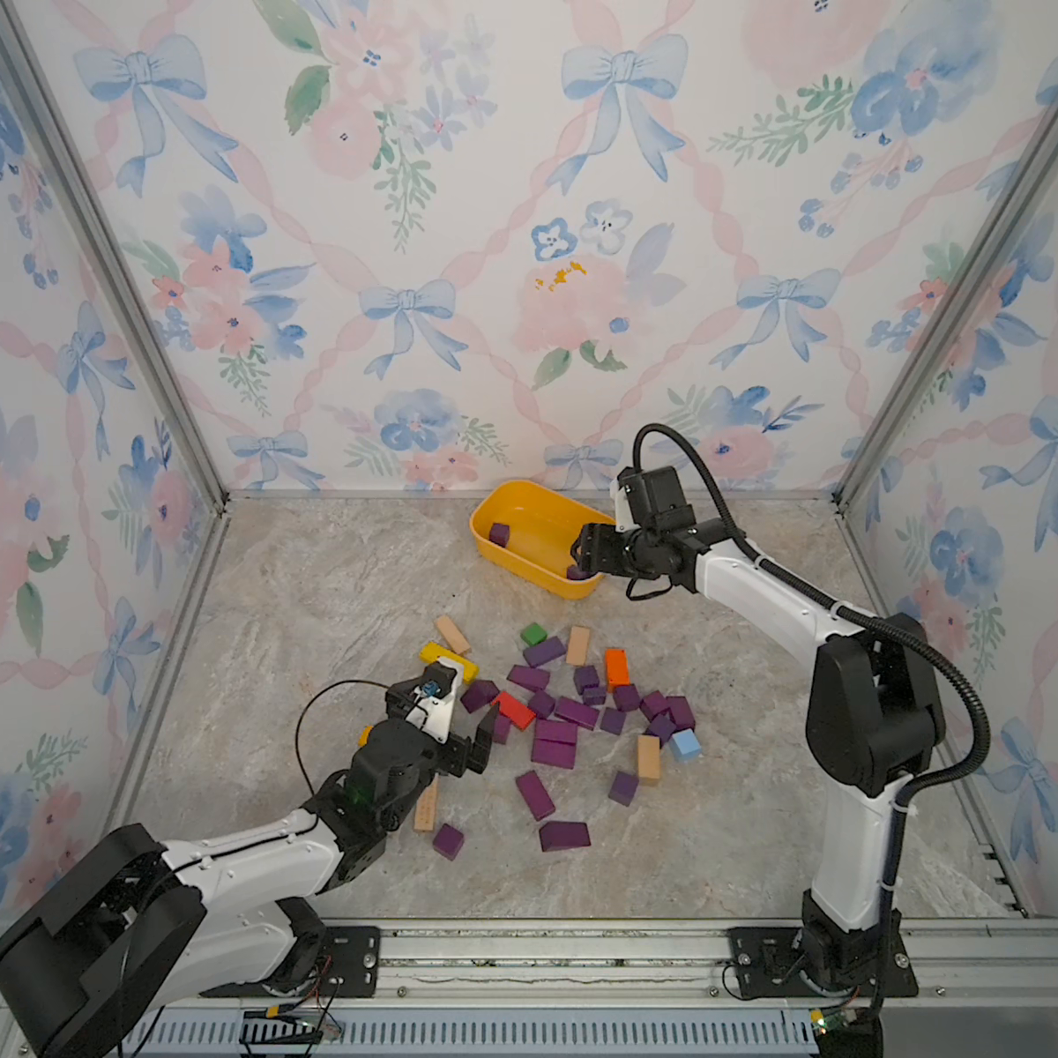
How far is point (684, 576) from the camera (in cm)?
71.3
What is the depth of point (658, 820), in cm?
86.5
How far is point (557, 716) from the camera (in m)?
0.948
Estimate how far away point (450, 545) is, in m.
1.160
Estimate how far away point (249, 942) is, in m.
0.589
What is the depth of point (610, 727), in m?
0.942
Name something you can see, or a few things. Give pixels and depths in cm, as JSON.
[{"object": "purple cube", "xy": [622, 791], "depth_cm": 86.4}, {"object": "purple cube", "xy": [448, 839], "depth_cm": 82.5}, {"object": "natural wood brick", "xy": [650, 748], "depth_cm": 90.4}, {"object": "natural wood brick", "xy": [577, 645], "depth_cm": 102.4}, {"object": "purple large block", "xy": [556, 742], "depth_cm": 91.5}, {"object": "purple brick centre slanted", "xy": [569, 711], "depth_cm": 95.6}]
